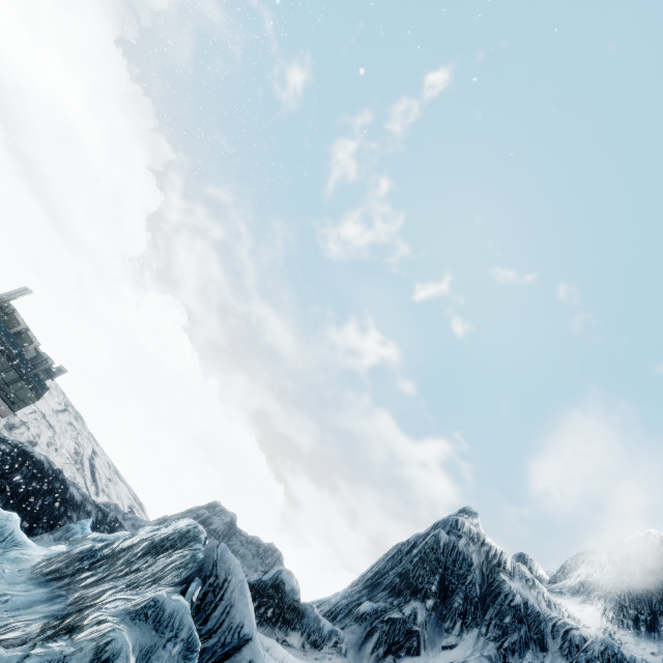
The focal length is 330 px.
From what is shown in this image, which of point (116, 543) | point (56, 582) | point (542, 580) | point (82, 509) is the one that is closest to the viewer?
point (56, 582)

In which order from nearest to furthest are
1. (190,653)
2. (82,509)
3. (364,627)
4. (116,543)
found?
(190,653) < (116,543) < (364,627) < (82,509)

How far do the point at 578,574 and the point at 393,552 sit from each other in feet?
55.6

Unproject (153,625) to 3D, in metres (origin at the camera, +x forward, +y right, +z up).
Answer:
(3.72, -1.99, -3.29)

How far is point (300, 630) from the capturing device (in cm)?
1373

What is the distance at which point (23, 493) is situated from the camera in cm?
1758

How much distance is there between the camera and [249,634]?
15.1 ft

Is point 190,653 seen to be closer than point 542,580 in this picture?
Yes

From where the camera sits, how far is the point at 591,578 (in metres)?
24.5

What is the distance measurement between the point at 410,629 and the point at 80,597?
1616 cm

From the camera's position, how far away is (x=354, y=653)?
46.0 feet

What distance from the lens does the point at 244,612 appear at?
5004mm

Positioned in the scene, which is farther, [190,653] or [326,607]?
[326,607]

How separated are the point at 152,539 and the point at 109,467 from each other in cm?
6396

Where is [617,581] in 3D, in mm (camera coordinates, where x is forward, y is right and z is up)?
(21375, 18469, -16131)

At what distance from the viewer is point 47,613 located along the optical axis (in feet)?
13.6

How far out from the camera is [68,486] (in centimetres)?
2114

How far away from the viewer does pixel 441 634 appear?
1547 cm

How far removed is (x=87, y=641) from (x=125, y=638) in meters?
0.33

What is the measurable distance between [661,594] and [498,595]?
40.9 ft

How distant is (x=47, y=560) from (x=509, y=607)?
20.9 meters

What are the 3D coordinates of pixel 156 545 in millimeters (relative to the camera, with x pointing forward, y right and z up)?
(5434, -2861, -3506)

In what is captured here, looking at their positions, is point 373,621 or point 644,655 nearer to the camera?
point 373,621
